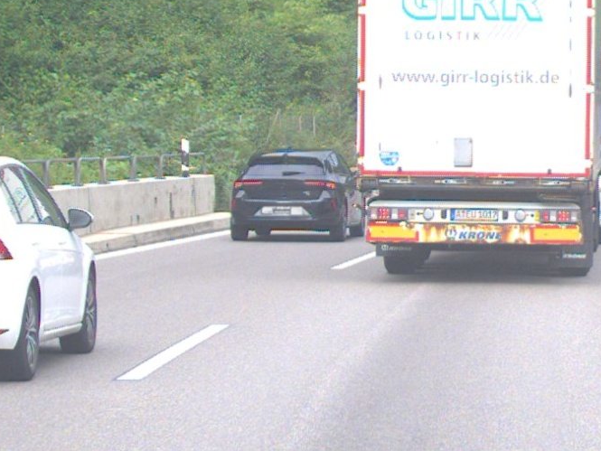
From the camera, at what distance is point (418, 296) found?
3013cm

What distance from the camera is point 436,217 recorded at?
108ft

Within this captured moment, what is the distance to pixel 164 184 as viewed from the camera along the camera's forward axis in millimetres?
49282

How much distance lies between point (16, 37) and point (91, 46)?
216cm

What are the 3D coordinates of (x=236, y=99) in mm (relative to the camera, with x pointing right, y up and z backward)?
(-1472, 2854, -70985)

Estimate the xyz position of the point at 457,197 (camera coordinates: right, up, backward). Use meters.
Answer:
(1.68, 0.30, -32.99)

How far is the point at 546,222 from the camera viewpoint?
32681 mm

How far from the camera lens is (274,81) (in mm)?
76803

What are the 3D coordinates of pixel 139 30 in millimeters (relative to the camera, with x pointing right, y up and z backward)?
(-3748, 4524, -72301)

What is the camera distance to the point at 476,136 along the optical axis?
32.5 metres

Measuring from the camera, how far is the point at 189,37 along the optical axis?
7345 centimetres

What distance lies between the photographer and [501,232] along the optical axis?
107 ft

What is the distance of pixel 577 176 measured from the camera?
3239cm
